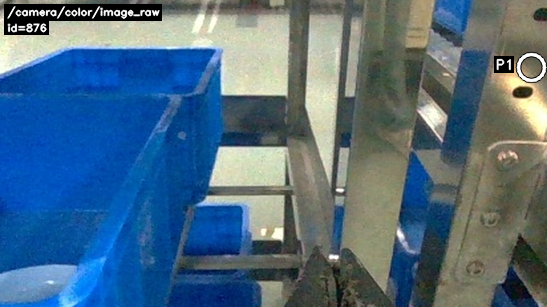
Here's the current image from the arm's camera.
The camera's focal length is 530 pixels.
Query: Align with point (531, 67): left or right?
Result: right
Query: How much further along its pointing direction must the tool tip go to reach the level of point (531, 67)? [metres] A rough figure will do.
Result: about 0.23 m
